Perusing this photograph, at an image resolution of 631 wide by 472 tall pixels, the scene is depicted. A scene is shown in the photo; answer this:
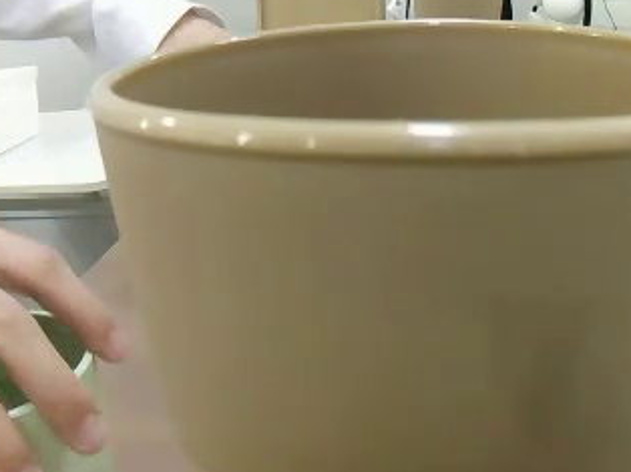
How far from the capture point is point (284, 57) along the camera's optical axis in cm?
10.7

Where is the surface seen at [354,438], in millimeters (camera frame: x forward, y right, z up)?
(63, 3, -18)

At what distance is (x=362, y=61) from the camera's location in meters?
0.112

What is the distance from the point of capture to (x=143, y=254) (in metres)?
0.068

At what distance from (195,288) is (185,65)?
0.043m

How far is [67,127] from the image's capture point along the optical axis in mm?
1536

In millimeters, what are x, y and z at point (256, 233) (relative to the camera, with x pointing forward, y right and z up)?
(56, -5, 0)

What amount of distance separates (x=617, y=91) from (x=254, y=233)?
0.222 ft

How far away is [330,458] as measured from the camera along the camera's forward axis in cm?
6.5

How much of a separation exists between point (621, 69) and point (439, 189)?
63 mm

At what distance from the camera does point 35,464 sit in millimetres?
229

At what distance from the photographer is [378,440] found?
2.45 inches

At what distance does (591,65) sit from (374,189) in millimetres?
67

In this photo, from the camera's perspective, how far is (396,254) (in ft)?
0.174

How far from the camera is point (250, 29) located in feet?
11.883

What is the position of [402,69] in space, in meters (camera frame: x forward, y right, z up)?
(0.114, 0.014, 0.027)

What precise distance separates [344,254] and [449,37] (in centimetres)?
6.9
